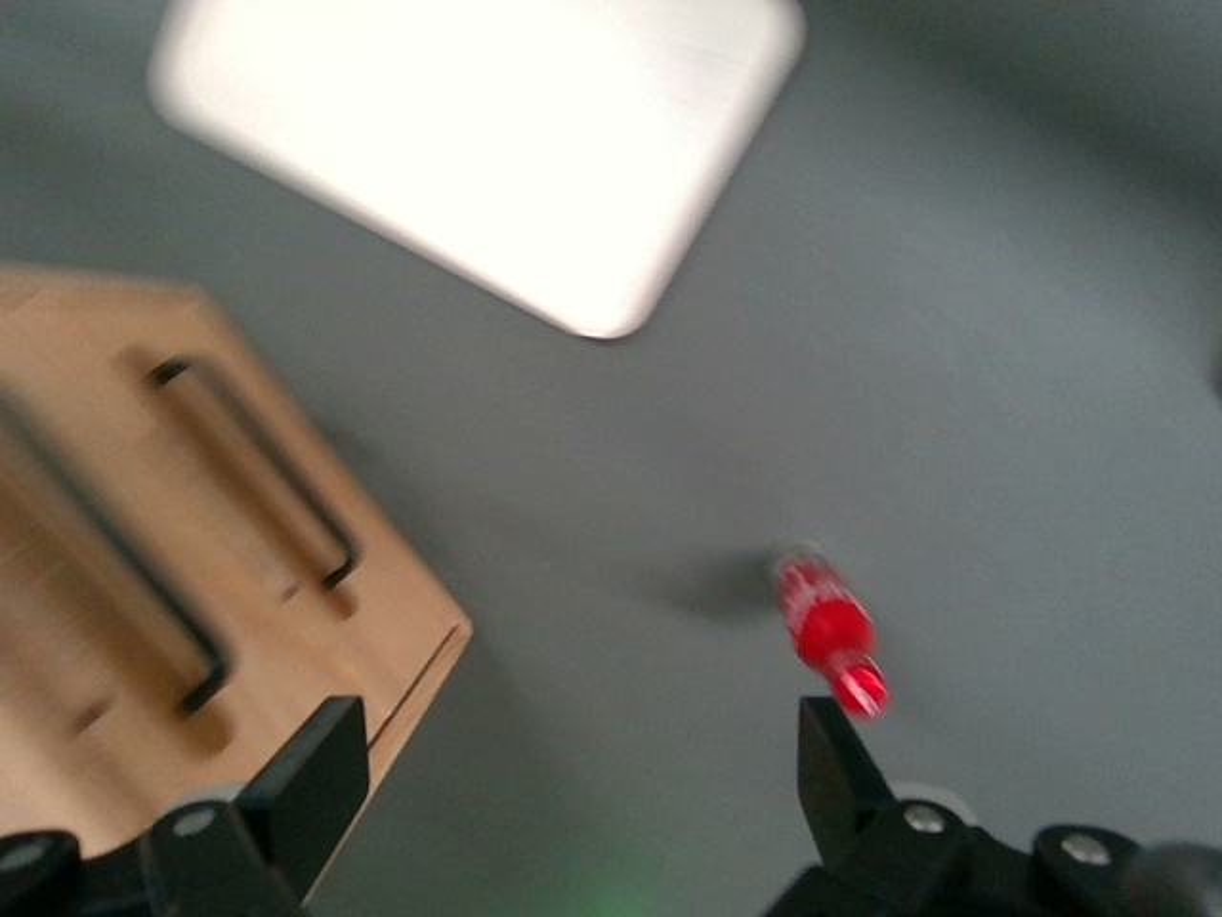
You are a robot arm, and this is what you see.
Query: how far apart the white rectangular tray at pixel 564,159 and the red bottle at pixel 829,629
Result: Roughly 377 millimeters.
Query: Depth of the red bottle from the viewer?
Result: Roughly 473 millimeters.
